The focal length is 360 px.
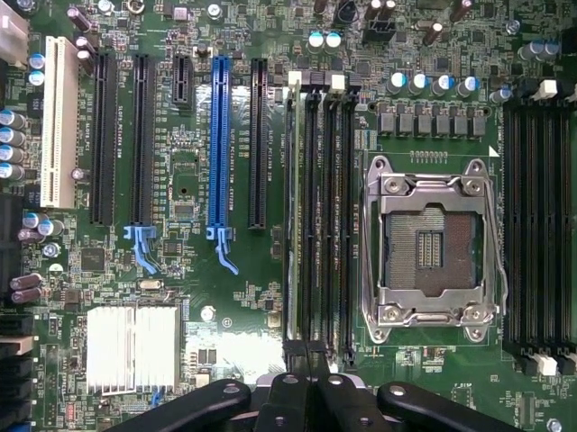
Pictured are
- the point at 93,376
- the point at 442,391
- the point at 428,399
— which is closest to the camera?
the point at 428,399

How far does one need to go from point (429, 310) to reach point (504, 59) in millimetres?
151

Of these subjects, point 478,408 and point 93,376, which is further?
point 478,408

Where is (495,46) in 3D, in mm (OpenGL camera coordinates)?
(120, 101, -203)

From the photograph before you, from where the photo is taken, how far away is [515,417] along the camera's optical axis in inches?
7.83

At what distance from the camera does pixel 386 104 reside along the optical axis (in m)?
0.198

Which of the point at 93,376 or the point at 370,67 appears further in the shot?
the point at 370,67

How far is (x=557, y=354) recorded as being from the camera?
189 mm

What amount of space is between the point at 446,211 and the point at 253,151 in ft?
0.364

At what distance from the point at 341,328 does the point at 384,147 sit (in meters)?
0.102

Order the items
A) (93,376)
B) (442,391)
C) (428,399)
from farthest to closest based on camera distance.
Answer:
1. (442,391)
2. (93,376)
3. (428,399)

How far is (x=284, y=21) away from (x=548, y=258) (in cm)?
20.0

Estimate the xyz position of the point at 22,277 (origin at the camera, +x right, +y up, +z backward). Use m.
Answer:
(-0.134, -0.029, -0.178)

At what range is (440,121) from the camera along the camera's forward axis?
19.4 centimetres

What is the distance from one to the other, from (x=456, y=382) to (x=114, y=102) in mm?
244

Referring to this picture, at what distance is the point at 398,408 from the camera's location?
0.289ft

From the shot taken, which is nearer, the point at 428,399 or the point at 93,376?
the point at 428,399

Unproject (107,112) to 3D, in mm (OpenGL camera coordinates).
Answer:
(-96, 58, -188)

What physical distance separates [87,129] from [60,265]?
0.243 feet

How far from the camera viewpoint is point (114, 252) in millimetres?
188

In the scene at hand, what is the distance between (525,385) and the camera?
200mm

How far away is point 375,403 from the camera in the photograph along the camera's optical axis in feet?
0.295

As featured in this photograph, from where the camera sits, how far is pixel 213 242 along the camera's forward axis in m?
0.191
